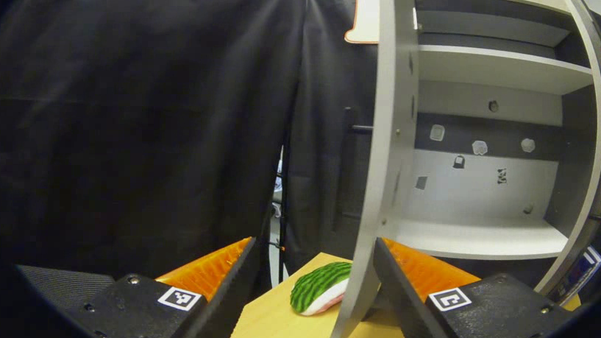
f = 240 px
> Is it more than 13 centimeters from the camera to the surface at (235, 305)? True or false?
False
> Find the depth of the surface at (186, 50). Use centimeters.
44.4 centimeters
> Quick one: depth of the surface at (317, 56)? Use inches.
29.4 inches
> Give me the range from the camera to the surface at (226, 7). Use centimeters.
47.9 centimeters
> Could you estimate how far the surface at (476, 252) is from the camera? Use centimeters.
33.3 centimeters
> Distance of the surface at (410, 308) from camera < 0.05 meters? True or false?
False
